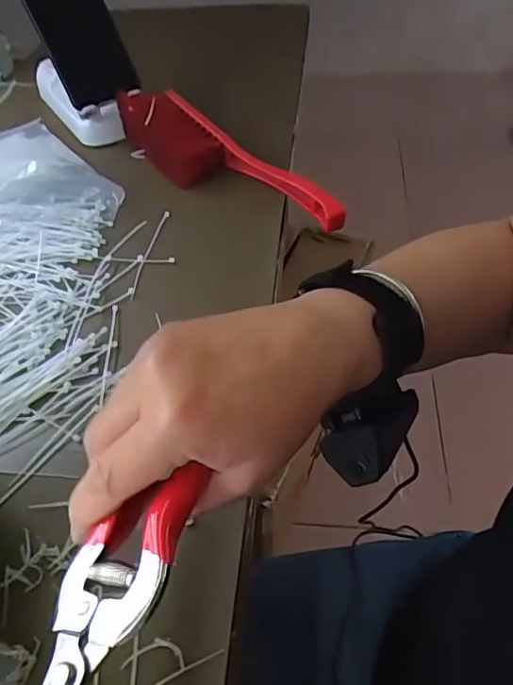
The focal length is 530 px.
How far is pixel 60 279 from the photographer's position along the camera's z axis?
46.3 cm

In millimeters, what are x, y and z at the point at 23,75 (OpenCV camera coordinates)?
(-366, -420, 839)

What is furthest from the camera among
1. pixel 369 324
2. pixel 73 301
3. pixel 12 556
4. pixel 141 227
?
pixel 141 227

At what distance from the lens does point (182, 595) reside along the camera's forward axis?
0.304 m

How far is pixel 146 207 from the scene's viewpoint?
0.527m

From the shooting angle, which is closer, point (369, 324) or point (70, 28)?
point (369, 324)

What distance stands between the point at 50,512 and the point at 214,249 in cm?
28.9

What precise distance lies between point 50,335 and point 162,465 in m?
0.261

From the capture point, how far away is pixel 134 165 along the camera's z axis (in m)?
0.576

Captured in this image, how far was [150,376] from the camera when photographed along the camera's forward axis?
8.09 inches

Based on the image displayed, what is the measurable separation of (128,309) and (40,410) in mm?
110

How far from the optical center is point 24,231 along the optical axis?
501 millimetres

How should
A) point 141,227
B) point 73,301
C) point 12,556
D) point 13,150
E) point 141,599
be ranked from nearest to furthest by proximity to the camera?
point 141,599, point 12,556, point 73,301, point 141,227, point 13,150

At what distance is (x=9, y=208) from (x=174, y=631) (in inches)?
16.29

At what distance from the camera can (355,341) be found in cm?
24.1

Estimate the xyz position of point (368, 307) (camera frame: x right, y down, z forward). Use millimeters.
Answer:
(52, -17, 250)

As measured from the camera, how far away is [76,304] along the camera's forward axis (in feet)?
1.445

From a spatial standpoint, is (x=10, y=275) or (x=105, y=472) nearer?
(x=105, y=472)

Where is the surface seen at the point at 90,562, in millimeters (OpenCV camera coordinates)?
(-64, 84, 205)

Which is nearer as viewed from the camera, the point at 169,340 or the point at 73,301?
the point at 169,340

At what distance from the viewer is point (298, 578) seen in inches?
21.61

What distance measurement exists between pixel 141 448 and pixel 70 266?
315 millimetres

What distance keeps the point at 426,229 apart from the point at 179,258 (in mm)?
1726
